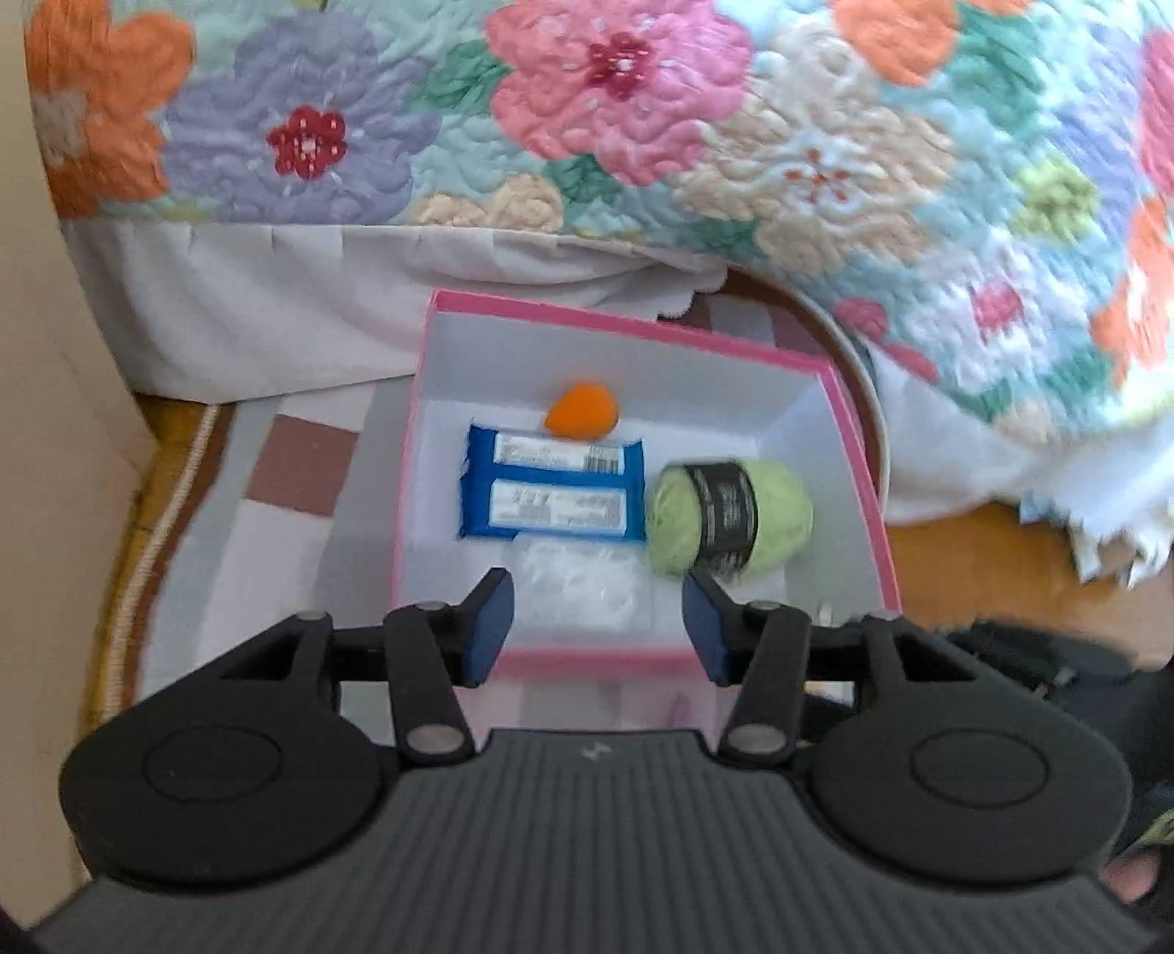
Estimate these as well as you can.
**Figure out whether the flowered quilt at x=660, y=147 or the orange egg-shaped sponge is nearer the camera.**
the flowered quilt

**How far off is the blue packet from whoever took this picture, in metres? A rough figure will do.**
0.35 m

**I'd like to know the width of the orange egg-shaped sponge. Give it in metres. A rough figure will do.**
0.05 m

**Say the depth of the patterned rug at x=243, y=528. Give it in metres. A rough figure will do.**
0.29 m

